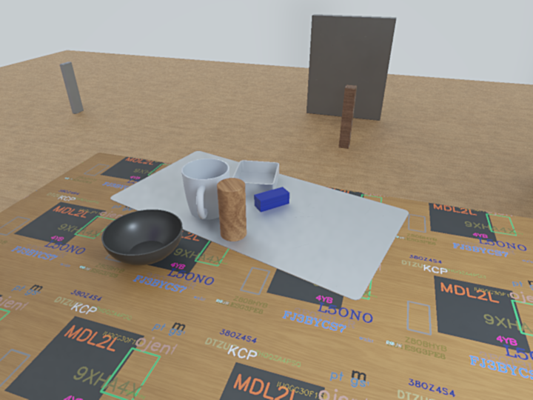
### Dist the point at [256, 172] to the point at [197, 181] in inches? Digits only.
7.5

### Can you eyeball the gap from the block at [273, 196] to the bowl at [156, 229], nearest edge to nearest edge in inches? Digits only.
5.3

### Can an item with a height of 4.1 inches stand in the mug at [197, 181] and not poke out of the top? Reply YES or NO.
NO

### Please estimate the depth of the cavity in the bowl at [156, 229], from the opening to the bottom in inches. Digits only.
1.4

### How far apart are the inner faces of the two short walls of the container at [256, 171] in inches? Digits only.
3.2

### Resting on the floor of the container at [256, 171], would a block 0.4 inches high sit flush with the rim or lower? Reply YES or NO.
YES

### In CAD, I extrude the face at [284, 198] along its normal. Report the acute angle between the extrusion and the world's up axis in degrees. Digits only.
89

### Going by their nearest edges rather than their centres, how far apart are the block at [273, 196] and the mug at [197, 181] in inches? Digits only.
1.6

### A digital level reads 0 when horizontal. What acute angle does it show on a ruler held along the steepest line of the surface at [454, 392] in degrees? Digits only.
0

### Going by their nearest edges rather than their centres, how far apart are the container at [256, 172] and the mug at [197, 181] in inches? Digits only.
1.0

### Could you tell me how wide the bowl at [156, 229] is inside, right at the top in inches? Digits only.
3.9

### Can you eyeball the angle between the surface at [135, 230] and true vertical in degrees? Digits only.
41

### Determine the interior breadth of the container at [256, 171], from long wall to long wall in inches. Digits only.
2.7

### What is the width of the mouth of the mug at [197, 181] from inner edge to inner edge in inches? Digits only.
2.7

